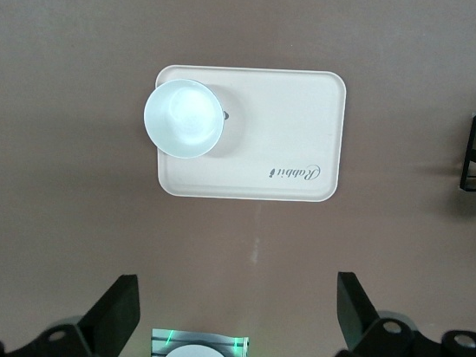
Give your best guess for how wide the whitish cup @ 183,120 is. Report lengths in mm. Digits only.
117
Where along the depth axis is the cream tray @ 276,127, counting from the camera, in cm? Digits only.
56.1
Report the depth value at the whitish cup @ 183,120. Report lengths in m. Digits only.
0.543
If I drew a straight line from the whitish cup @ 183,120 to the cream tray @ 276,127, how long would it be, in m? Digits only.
0.152
